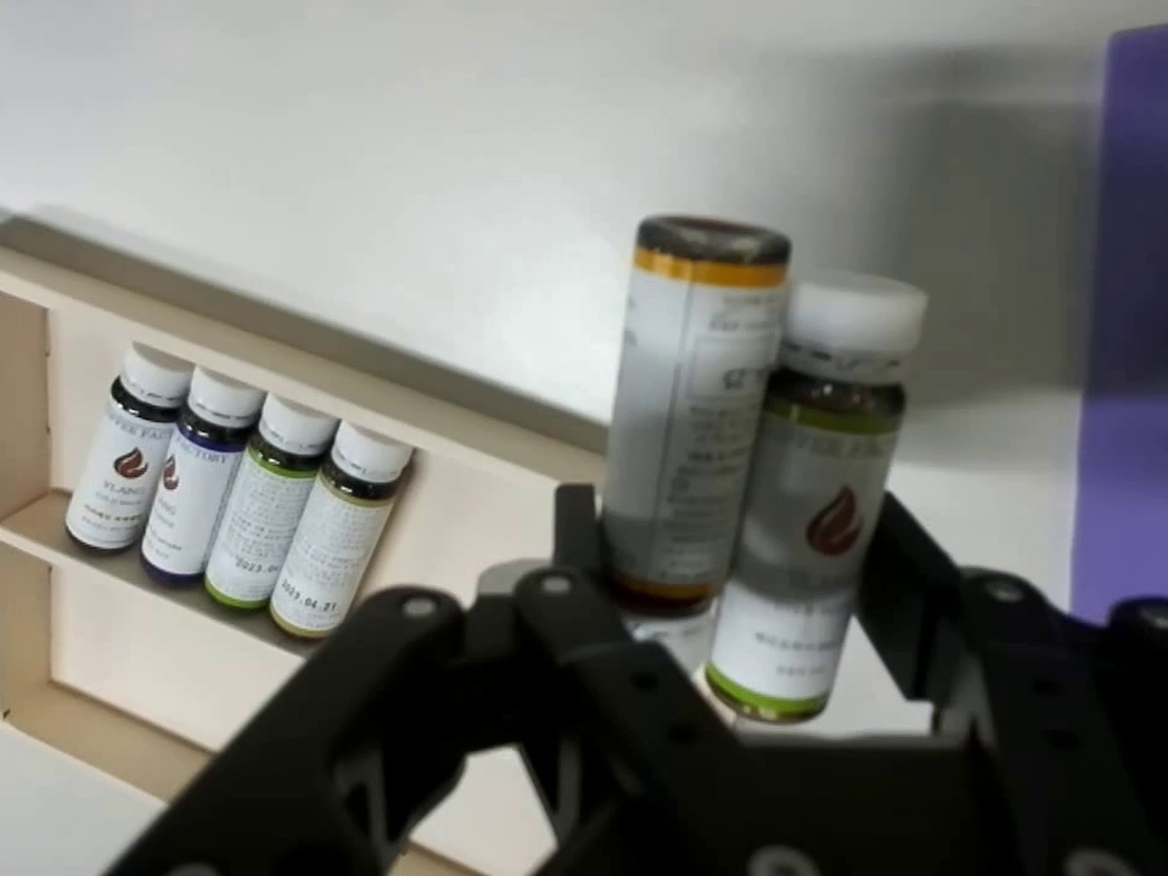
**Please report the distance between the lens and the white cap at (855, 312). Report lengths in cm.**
I'd estimate 13.8 cm.

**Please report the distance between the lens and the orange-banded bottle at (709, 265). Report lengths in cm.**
I'd estimate 13.0 cm.

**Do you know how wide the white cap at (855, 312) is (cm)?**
I'd say 2.1 cm.

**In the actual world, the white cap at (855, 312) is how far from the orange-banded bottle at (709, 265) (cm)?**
~2.6 cm

